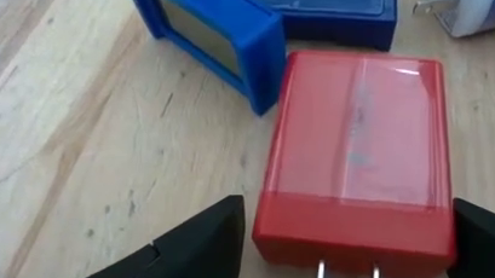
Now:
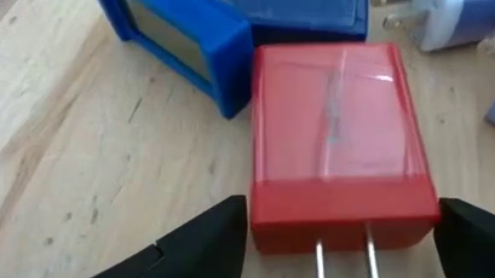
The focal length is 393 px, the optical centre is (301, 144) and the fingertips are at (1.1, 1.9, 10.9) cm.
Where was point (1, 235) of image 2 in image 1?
[45, 227]
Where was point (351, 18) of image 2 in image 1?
[380, 6]
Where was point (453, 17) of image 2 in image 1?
[486, 0]
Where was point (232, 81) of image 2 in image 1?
[263, 77]
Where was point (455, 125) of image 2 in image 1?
[490, 111]
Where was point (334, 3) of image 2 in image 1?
out of view
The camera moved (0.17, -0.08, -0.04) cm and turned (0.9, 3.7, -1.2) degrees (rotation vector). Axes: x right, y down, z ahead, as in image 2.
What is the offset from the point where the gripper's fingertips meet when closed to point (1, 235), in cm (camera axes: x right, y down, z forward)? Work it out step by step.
In image 1: (45, 227)
Lens distortion: small
Without the rotation = (45, 227) rotated by (-0.9, -3.7, 1.2) degrees = (4, 232)
Shift in x = 4 - 1 = 3 px, too small to triangulate
Depth by eye ≈ 11.1 cm
Right of the camera = (x - centre x) · depth / focal length = (1 - 301) · 11.1 / 393 = -8.5 cm
Down from the camera = (y - centre y) · depth / focal length = (235 - 144) · 11.1 / 393 = 2.6 cm
Offset = (right, down, depth) - fingertips = (-8.5, 2.6, 11.1) - (1.1, 1.9, 10.9) = (-9.6, 0.7, 0.2) cm
Between the fingers? no
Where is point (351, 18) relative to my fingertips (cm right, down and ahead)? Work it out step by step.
In image 1: (380, 6)
Lens distortion: small
Without the rotation = (380, 6) rotated by (-0.9, -3.7, 1.2) degrees = (356, 16)
Shift in x = 356 - 351 = 5 px, too small to triangulate
Depth by eye ≈ 13.6 cm
Right of the camera = (x - centre x) · depth / focal length = (351 - 301) · 13.6 / 393 = 1.7 cm
Down from the camera = (y - centre y) · depth / focal length = (18 - 144) · 13.6 / 393 = -4.4 cm
Offset = (right, down, depth) - fingertips = (1.7, -4.4, 13.6) - (1.1, 1.9, 10.9) = (0.6, -6.3, 2.7) cm
Between the fingers? no
